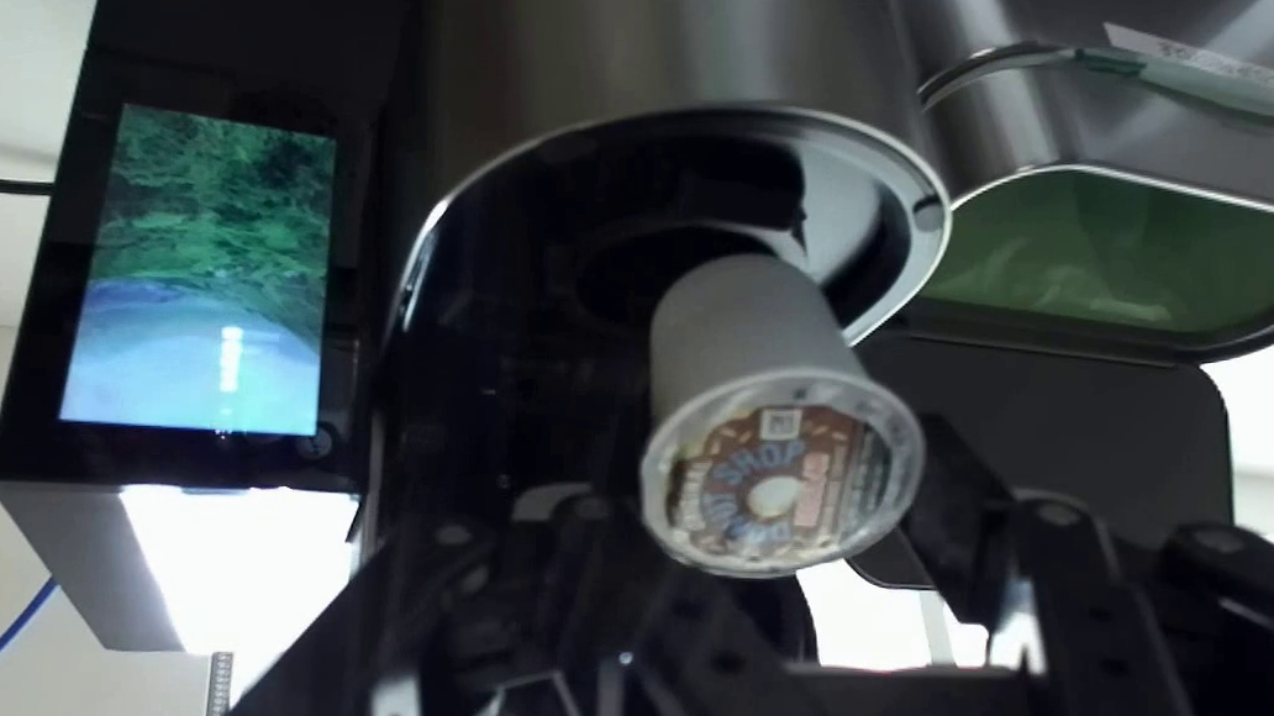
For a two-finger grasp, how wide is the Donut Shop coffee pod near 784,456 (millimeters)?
43 millimeters
